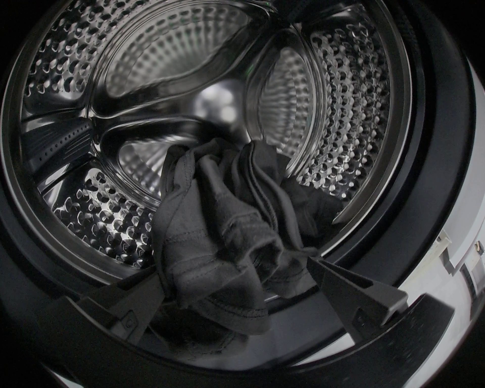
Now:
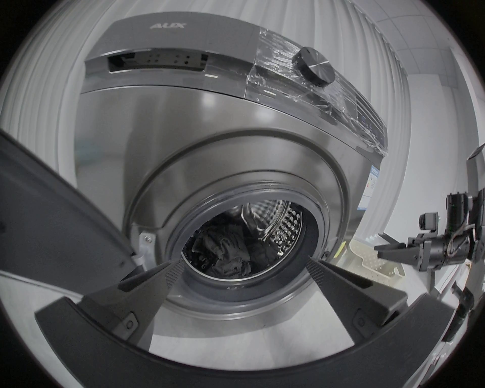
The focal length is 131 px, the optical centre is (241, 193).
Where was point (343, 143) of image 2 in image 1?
out of view
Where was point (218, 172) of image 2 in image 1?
out of view
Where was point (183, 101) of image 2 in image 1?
out of view
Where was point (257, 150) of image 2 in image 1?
out of view
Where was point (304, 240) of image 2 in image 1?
[435, 141]
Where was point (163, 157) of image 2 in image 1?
out of view
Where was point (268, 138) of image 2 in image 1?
out of view
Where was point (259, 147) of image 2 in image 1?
out of view
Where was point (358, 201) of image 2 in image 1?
out of view
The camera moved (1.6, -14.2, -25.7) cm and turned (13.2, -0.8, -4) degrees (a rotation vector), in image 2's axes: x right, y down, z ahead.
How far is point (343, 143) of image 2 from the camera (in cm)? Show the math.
Same point in image 1: out of view, so can't triangulate
Depth by eye ≈ 17.0 cm
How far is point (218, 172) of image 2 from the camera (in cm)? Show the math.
Same point in image 1: out of view, so can't triangulate
Depth by eye ≈ 15.1 cm
